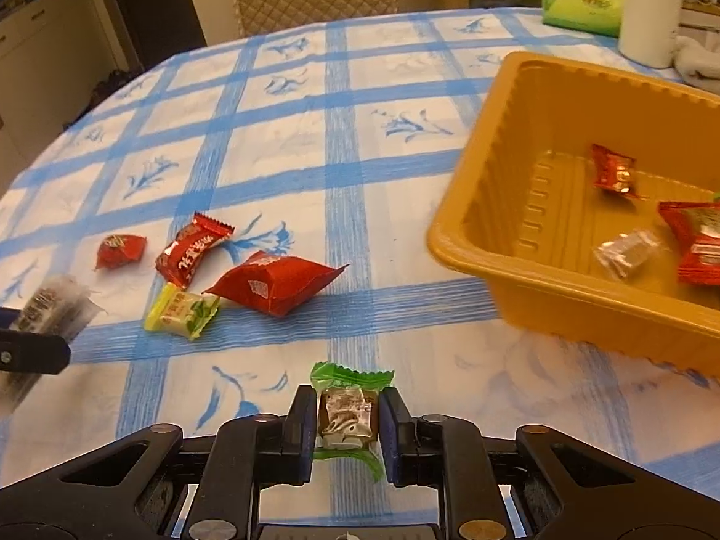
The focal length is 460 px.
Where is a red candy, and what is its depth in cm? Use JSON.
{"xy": [267, 282], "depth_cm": 22.6}
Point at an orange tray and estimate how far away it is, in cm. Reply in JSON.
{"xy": [520, 219], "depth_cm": 25.4}
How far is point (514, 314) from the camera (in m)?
0.20
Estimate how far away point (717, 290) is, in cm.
20.0
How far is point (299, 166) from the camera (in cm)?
33.4
